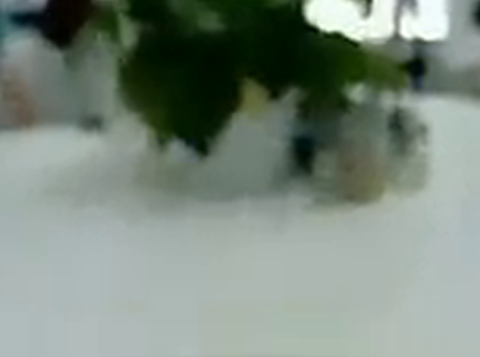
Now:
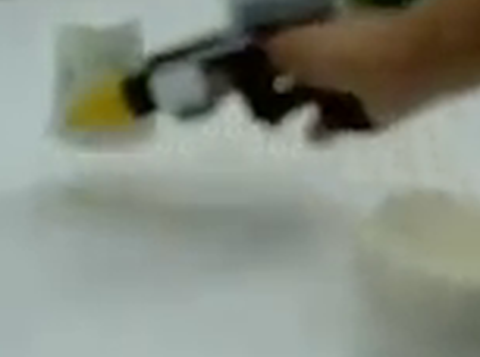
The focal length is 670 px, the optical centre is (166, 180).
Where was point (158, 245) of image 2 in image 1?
out of view
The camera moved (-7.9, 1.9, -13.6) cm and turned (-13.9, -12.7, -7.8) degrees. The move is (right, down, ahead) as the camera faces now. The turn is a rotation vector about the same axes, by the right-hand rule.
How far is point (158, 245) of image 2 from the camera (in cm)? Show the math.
In image 1: out of view, so can't triangulate
Depth by eye ≈ 43.6 cm
